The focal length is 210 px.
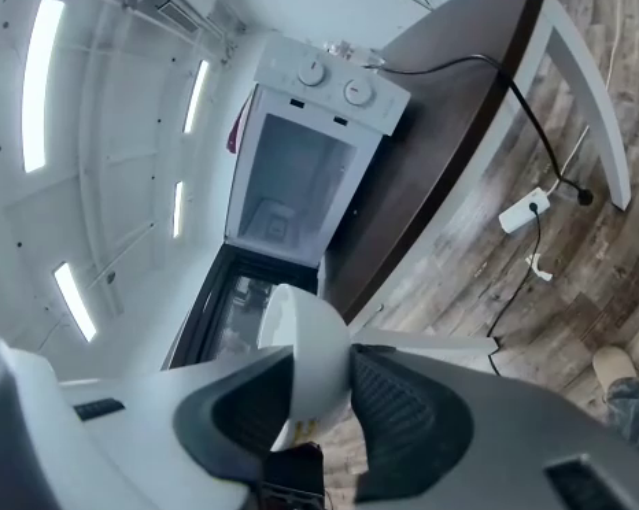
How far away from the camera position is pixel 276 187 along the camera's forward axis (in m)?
0.654

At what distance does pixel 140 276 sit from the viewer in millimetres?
3530

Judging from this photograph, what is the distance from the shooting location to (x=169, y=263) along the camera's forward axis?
4.052 meters

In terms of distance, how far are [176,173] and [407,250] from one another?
15.760 ft

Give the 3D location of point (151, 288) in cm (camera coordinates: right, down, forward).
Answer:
(-343.7, 72.1, 358.5)

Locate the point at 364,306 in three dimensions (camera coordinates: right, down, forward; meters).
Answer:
(0.074, 0.086, 0.335)

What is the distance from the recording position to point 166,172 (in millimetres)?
3313

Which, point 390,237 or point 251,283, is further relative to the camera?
point 251,283

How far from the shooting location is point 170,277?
388.9 centimetres

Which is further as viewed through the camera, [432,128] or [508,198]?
[508,198]

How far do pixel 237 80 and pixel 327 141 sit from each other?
4.284 m

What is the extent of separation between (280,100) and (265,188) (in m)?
0.381

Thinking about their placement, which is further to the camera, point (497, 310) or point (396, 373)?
point (497, 310)

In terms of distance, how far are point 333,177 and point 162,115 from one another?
13.275ft

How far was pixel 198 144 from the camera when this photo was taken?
366.9 cm

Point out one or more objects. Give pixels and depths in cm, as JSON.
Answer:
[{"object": "white bowl", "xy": [302, 336], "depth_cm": 10.1}]

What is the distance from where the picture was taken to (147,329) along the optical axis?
311.0 centimetres

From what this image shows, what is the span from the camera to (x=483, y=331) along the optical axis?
0.716 m
